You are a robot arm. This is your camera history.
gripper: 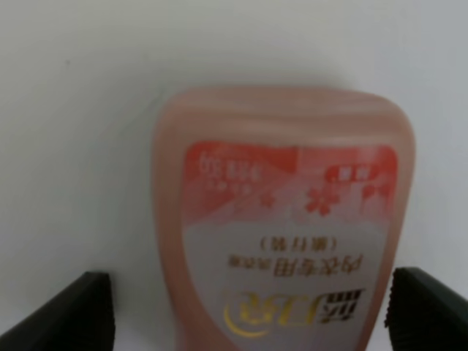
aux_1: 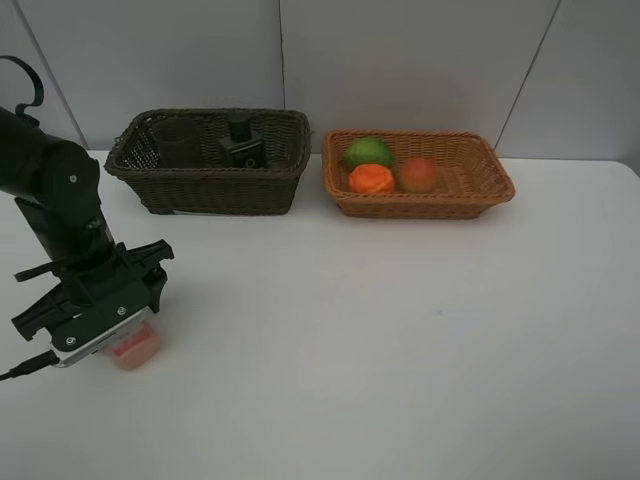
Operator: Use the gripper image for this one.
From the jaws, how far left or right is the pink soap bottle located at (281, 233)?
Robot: 0.5cm to the right
